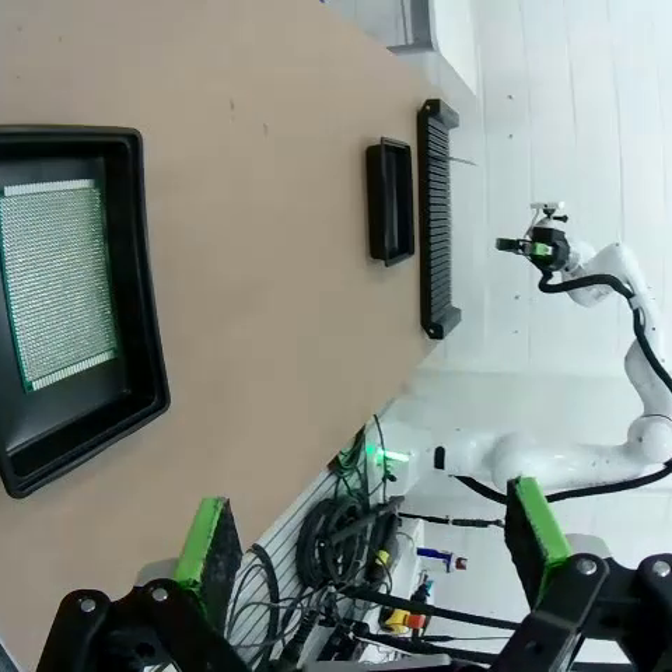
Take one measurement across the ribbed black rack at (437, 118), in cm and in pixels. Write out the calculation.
Real size ≈ 47.8 cm
Opposite edges: (437, 100), (439, 339)
Size in the image = √((439 - 437)² + (339 - 100)²) = 239 px
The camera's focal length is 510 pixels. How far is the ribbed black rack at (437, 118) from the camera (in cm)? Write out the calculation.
Depth = focal length · real size / size in the image = 510 · 47.8 / 239 = 102.0 cm
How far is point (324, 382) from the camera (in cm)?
62.0
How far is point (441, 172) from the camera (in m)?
1.028
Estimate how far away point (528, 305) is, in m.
2.125
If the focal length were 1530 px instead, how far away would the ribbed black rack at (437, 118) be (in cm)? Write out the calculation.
Depth = focal length · real size / size in the image = 1530 · 47.8 / 239 = 306.0 cm
